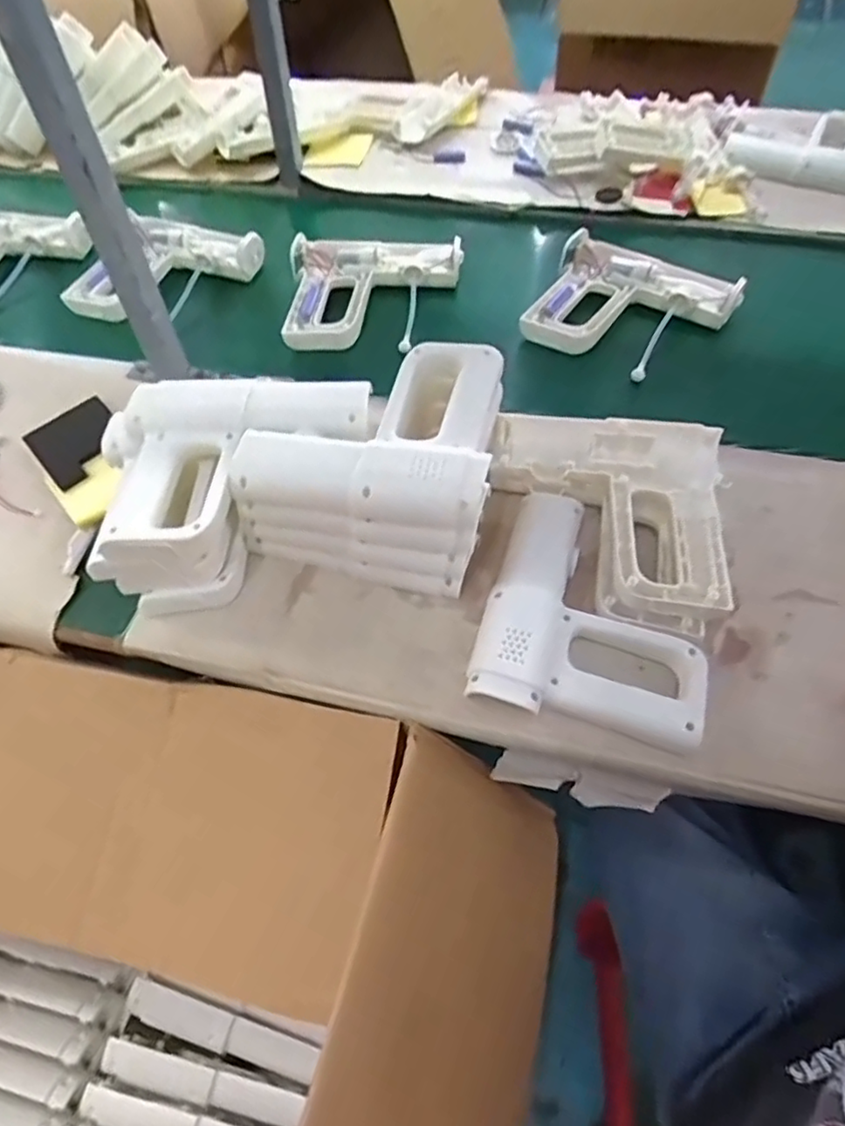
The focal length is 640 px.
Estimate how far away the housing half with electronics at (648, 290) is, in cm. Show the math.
Edges: (562, 249), (739, 305)
Physical size: about 22.3 cm
Size in pixels = sqrt((739 - 562)^2 + (305 - 249)^2) = 186 px
Depth = focal length * physical size / size in pixels = 640 * 22.3 / 186 = 76.7 cm
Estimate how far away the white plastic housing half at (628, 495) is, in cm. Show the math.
Edges: (491, 480), (720, 480)
Physical size: about 20.3 cm
Size in pixels = 720 - 491 = 229 px
Depth = focal length * physical size / size in pixels = 640 * 20.3 / 229 = 56.7 cm
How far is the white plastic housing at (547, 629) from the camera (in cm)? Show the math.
Edges: (483, 610), (708, 672)
Physical size: about 19.9 cm
Size in pixels = sqrt((708 - 483)^2 + (672 - 610)^2) = 233 px
Depth = focal length * physical size / size in pixels = 640 * 19.9 / 233 = 54.7 cm
